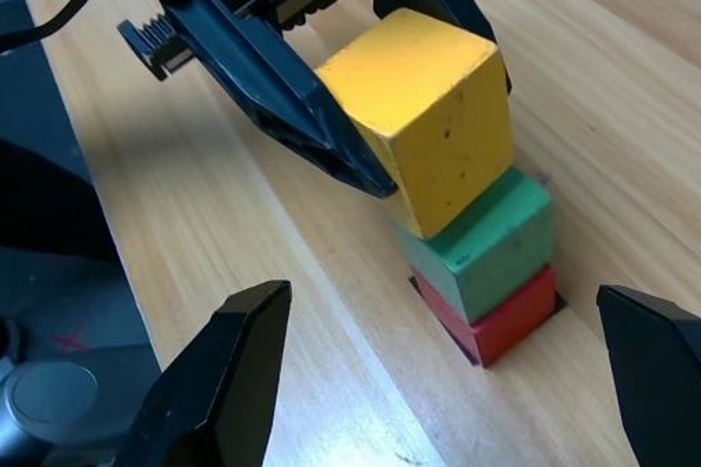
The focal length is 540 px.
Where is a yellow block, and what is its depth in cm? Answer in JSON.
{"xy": [422, 110], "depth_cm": 13.4}
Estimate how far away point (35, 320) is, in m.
1.147
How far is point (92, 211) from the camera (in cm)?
103.2
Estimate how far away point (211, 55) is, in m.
0.147
